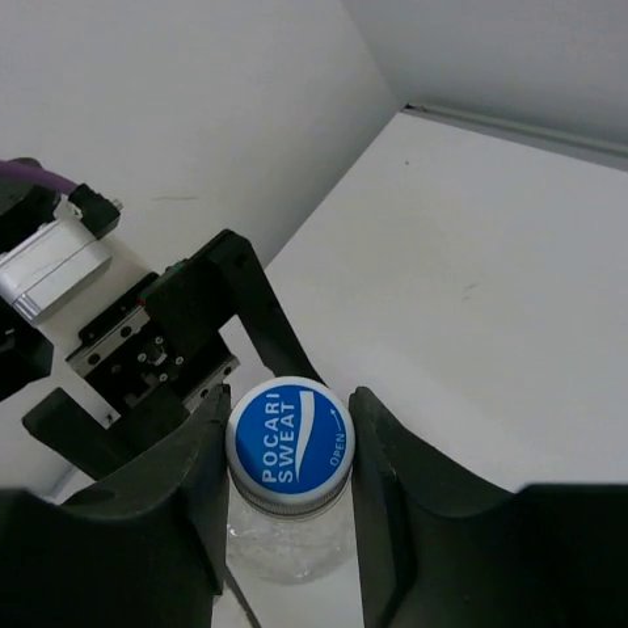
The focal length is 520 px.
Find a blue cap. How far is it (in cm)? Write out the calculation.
Pixel: (289, 429)
Edges: (291, 376), (291, 515)
Span in pixels = 515 - 376 = 139 px
Real span ≈ 3.1 cm
Depth = focal length * real span / span in pixels = 520 * 3.1 / 139 = 11.6 cm
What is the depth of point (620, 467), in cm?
47.8
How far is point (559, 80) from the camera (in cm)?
66.5
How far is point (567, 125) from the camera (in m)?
0.718
